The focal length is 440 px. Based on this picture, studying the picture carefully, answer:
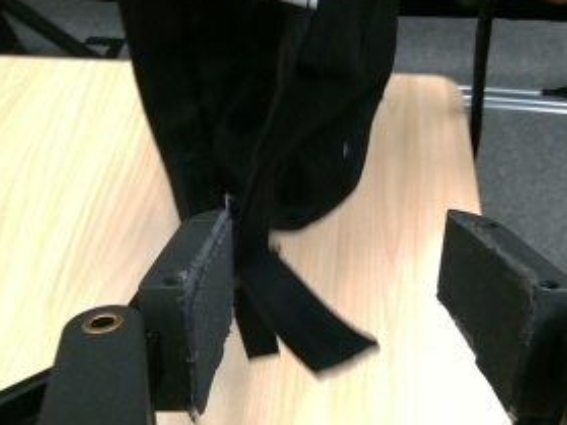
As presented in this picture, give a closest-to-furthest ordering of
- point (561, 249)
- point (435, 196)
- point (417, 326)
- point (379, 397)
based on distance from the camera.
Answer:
point (379, 397) < point (417, 326) < point (435, 196) < point (561, 249)

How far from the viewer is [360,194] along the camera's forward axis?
0.342m

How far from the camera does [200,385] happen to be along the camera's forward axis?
3.05 inches

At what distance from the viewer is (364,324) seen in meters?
0.283

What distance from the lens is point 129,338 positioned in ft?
0.208

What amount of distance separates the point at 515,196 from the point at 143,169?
1.051m

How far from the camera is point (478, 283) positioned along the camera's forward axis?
0.085m

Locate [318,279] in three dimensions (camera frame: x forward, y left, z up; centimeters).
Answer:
(30.2, -2.4, -4.6)

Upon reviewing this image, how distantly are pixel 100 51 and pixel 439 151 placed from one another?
148.2 centimetres

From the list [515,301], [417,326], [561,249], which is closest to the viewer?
[515,301]

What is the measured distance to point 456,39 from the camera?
4.871ft

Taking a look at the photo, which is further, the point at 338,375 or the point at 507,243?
the point at 338,375

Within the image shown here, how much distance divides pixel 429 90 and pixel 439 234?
0.514 feet

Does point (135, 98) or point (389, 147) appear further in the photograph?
point (135, 98)

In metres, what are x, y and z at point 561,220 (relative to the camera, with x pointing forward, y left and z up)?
(1.080, -0.702, -0.021)

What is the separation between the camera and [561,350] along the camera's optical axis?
0.069 m

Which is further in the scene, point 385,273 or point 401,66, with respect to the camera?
point 401,66

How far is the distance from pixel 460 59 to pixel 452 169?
1251mm

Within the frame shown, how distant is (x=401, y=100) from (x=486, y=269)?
341 mm

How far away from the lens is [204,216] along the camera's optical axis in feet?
0.322

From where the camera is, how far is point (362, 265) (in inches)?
12.10

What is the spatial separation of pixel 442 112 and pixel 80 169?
0.313m

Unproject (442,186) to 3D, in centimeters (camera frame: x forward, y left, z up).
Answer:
(34.2, -12.5, 2.1)
